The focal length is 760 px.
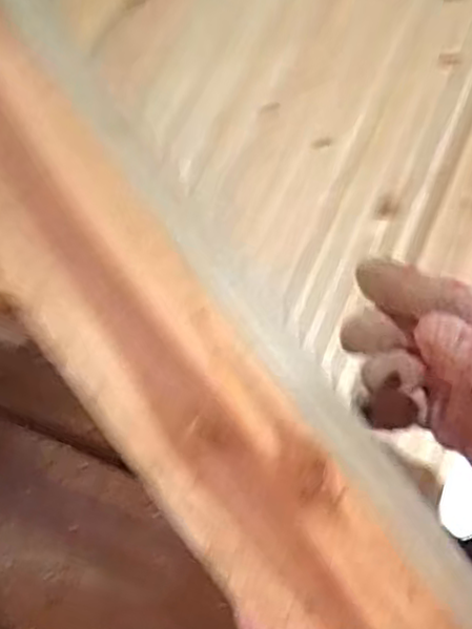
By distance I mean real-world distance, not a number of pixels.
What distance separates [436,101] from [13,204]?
0.438 metres

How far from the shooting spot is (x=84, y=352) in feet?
0.896

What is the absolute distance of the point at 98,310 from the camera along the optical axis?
270 millimetres

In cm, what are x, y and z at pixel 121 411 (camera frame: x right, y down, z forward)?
(-4.0, 3.5, 26.9)

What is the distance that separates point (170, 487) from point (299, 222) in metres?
0.323

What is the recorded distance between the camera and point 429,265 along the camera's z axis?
540mm

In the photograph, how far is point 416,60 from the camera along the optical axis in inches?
25.26

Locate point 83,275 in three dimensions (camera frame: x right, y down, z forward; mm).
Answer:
(-52, -12, 271)

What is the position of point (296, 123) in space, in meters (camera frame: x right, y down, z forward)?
(0.047, -0.140, 0.621)

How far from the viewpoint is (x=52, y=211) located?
0.276m

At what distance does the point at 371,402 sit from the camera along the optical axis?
36.9 cm

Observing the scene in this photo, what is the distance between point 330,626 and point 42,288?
6.08 inches

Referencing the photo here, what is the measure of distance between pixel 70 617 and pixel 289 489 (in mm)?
1093

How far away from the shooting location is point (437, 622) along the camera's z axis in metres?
0.230

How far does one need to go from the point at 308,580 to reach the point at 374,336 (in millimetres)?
159

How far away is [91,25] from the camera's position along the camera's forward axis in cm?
77.5

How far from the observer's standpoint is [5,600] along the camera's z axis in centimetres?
119.0
